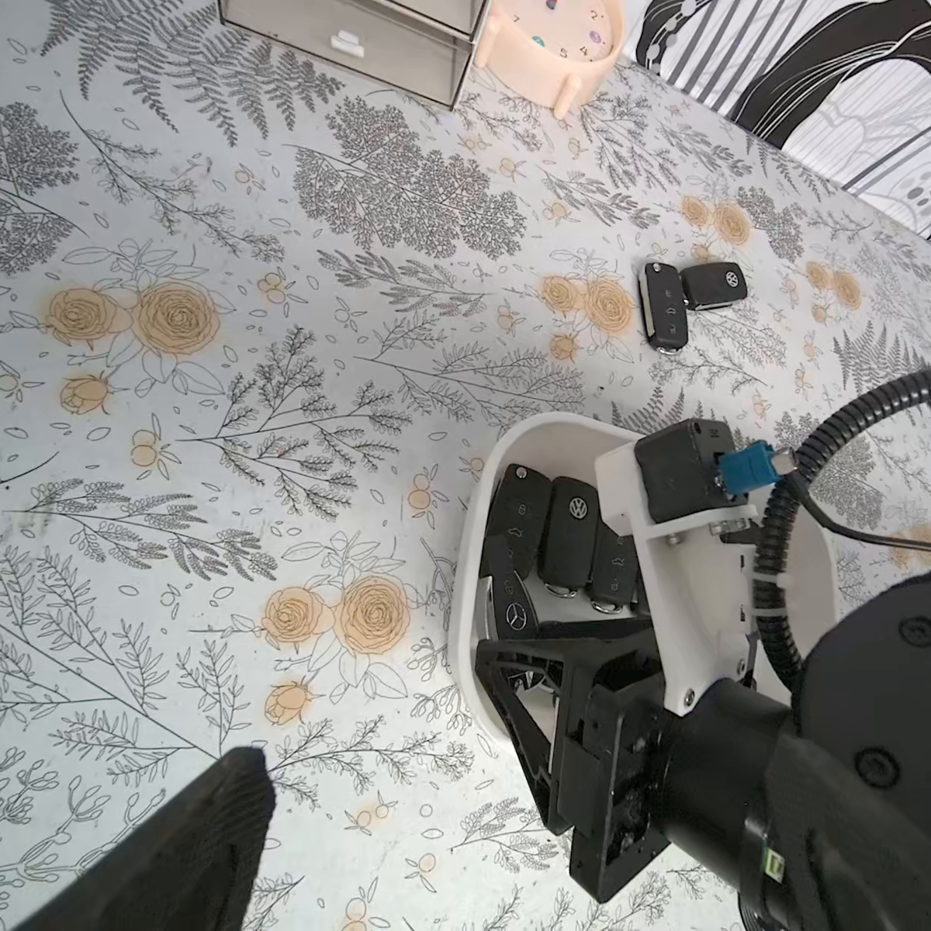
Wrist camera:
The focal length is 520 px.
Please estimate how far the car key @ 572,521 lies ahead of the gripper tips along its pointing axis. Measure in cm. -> 21.5 cm
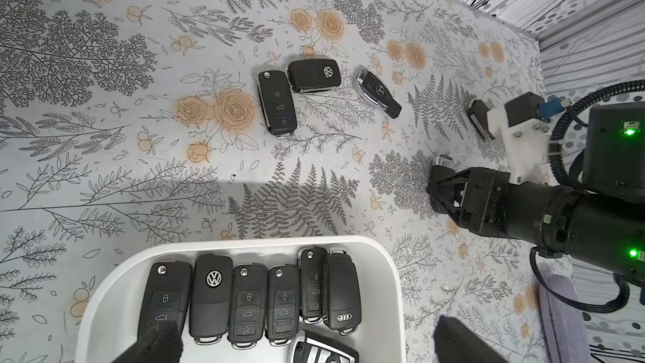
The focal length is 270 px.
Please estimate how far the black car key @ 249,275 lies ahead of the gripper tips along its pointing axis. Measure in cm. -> 11.9 cm
